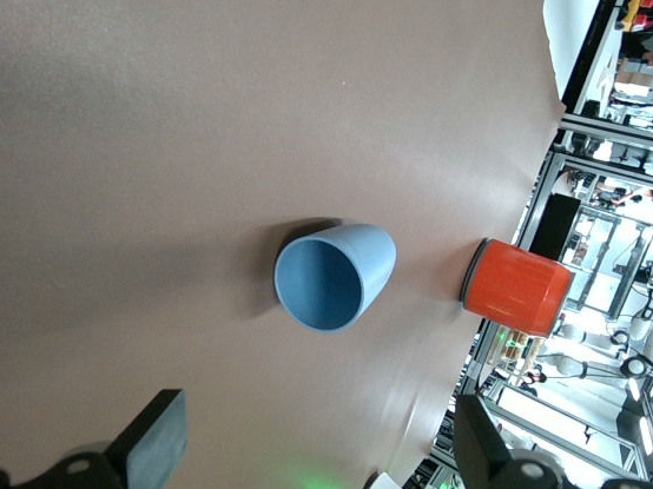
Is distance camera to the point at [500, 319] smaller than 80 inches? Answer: yes
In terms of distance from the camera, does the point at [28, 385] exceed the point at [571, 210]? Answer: no
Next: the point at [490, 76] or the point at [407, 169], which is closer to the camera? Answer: point at [407, 169]
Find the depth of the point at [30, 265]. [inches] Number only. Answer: 8.2
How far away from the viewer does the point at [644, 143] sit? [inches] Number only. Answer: 48.9
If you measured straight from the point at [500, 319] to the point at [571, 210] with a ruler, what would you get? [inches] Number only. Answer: 44.4
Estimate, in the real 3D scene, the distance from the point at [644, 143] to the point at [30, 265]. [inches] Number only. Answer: 58.7
